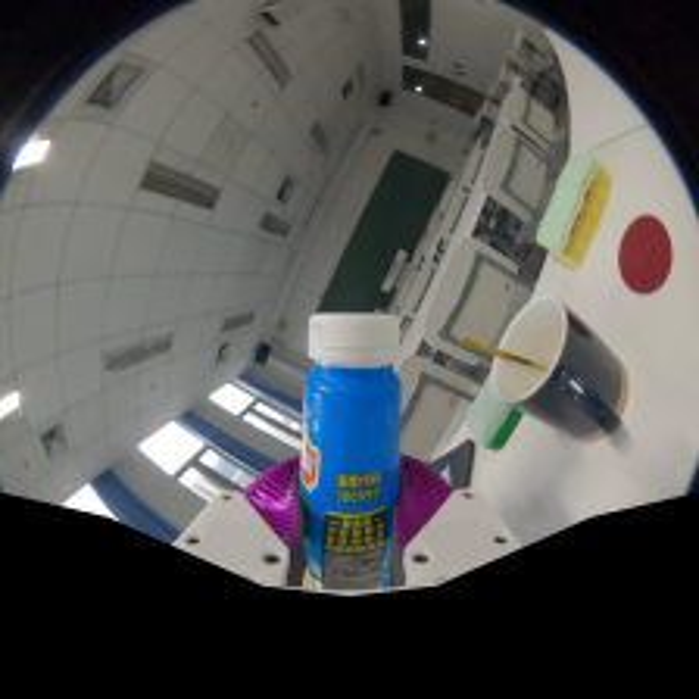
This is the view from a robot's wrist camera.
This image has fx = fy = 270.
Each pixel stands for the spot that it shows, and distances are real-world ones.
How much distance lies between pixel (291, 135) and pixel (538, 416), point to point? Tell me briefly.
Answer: approx 14.9 ft
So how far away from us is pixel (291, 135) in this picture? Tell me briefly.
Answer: Close to 10.3 ft.
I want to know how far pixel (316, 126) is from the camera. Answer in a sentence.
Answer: Pixel (316, 126) sits about 11.6 ft away.
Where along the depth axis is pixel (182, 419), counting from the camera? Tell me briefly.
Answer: Estimated at 12.1 ft.
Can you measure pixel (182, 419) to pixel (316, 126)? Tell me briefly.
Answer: Close to 17.8 ft.
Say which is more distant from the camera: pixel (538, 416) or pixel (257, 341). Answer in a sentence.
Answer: I think pixel (257, 341).
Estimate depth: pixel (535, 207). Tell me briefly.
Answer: Looks like 2.8 ft.
